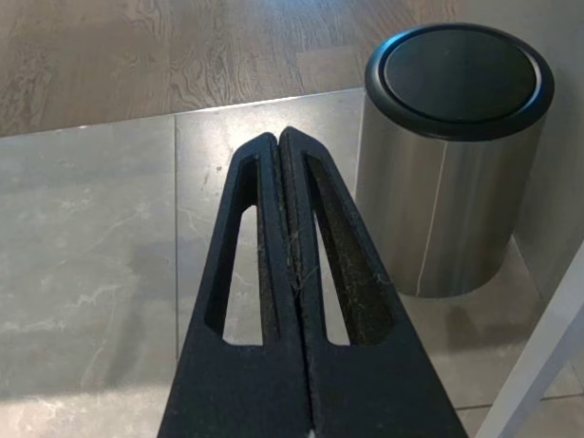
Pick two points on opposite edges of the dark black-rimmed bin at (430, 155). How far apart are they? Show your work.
Physical span: about 19.1 cm
Endpoints: (361, 135), (525, 183)
Apparent span = sqrt((525 - 361)^2 + (183 - 135)^2) = 171 px
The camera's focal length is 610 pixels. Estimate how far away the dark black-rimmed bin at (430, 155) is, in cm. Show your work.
Distance from the camera = focal length * physical span / apparent span = 610 * 19.1 / 171 = 68.1 cm
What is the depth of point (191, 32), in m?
1.25
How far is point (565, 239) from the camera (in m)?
0.71
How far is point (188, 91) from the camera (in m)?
1.14
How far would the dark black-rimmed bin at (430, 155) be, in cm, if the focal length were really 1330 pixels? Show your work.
Distance from the camera = focal length * physical span / apparent span = 1330 * 19.1 / 171 = 148.6 cm
